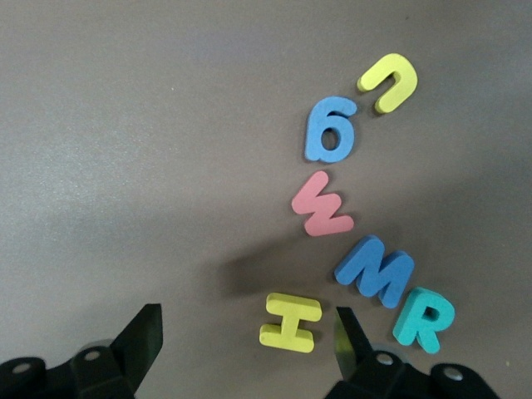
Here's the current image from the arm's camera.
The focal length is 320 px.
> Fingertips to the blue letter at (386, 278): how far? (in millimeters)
78
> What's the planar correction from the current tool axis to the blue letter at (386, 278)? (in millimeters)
75 to the right, then 20 up
